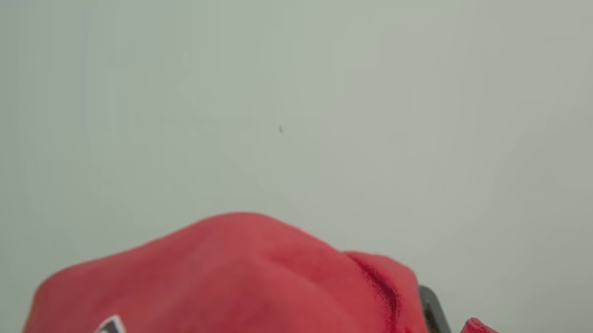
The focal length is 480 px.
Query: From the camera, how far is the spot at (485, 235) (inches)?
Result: It's 28.0 inches away.
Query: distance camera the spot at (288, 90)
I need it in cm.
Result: Roughly 69.2 centimetres.
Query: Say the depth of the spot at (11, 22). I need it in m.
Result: It's 0.683 metres away.
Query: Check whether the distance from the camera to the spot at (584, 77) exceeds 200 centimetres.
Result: no
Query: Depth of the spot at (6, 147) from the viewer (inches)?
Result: Approximately 27.4 inches.
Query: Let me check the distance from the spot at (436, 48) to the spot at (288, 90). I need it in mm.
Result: Straight line: 215 millimetres.
